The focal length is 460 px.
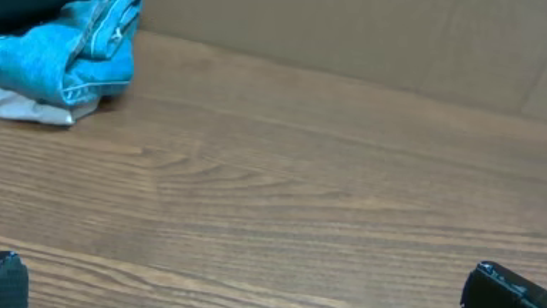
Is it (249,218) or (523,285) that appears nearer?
(523,285)

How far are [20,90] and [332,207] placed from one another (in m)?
0.270

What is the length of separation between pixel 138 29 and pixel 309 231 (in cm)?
38.1

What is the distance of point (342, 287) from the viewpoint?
32.5 cm

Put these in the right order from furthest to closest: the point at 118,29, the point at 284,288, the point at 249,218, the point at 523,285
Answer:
the point at 118,29 > the point at 249,218 > the point at 284,288 > the point at 523,285

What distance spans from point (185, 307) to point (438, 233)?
0.224m

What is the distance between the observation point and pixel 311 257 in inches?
13.38

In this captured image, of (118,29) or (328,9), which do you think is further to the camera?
(328,9)

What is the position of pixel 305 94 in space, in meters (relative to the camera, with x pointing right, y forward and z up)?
(0.038, 0.550, 0.071)

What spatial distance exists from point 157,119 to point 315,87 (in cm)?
21.8

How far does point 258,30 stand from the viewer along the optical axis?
0.589 metres

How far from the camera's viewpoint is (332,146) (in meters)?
0.471

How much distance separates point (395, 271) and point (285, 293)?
0.091m

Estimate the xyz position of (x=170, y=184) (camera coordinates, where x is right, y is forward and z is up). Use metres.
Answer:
(-0.082, 0.366, -0.024)

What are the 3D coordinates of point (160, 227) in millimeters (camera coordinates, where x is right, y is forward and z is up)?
(-80, 327, -51)

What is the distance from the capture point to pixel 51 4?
36.0cm

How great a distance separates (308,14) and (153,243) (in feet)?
1.225

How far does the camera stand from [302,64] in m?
0.614

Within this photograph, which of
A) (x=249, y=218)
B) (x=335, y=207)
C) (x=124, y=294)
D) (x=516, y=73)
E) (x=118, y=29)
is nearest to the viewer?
(x=124, y=294)

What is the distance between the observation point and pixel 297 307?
303mm

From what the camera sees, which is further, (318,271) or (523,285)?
(318,271)

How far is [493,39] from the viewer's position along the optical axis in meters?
0.586

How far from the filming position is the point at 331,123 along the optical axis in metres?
0.509
